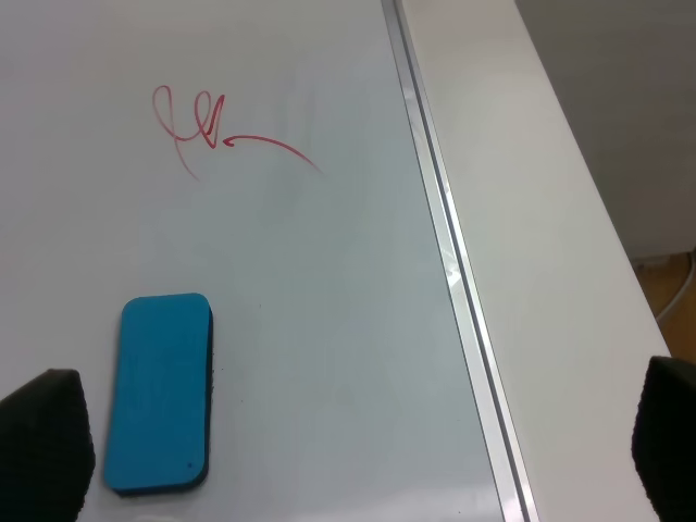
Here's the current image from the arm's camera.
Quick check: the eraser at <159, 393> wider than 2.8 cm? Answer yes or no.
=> yes
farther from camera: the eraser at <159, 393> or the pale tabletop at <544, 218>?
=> the pale tabletop
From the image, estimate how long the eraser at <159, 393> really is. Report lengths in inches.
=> 4.9 in
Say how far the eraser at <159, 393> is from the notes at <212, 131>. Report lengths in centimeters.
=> 23.2 cm
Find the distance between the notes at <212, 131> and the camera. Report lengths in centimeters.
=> 53.0 cm
